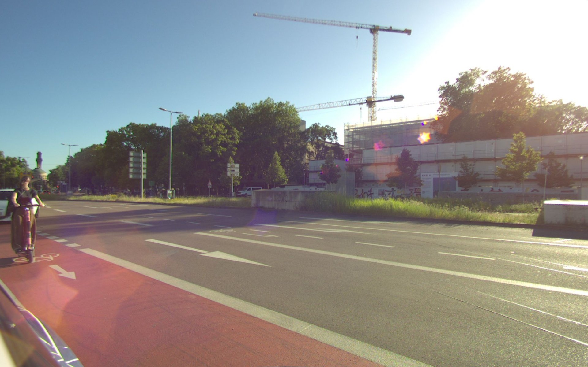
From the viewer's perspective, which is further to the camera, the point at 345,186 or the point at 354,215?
the point at 345,186

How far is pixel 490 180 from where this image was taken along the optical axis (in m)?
42.2

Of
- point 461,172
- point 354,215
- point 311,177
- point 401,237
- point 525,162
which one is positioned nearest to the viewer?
point 401,237

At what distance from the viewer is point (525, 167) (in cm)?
2398

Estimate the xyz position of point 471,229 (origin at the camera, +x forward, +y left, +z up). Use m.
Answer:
(9.53, -5.67, -1.42)

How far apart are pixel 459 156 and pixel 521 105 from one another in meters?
12.4

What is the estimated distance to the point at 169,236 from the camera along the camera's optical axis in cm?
949

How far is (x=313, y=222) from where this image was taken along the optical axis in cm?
1227

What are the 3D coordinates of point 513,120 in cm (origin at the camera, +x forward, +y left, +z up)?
(5249, -3853, 1043)

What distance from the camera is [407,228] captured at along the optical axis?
1028 cm

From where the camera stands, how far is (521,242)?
7317 millimetres

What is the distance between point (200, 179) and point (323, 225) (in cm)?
5311

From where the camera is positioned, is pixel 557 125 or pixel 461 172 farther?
pixel 557 125

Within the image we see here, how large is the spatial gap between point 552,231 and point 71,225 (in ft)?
56.6

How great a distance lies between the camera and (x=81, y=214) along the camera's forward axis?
18.2 m

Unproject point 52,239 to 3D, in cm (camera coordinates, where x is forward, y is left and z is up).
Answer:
(920, 715, -166)

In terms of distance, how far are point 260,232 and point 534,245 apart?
705 cm

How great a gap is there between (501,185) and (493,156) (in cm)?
397

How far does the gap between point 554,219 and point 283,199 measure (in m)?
11.5

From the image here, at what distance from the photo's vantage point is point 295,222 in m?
12.3

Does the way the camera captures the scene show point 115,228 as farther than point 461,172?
No

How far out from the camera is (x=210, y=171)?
211 feet

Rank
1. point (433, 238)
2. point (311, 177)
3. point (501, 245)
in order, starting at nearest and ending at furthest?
point (501, 245) < point (433, 238) < point (311, 177)
